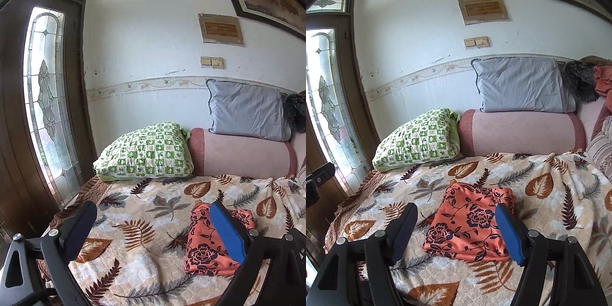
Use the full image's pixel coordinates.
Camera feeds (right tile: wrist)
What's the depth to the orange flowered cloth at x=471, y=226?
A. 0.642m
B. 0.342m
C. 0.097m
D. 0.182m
B
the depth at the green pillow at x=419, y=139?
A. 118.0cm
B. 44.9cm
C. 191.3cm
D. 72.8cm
D
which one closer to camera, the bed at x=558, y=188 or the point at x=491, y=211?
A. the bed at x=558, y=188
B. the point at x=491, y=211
B
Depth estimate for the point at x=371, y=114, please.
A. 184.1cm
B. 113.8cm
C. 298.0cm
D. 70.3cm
B
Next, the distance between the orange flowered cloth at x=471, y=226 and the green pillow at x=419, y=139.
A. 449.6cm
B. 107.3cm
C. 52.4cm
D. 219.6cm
C
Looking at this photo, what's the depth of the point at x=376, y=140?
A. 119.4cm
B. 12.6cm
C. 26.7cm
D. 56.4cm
A
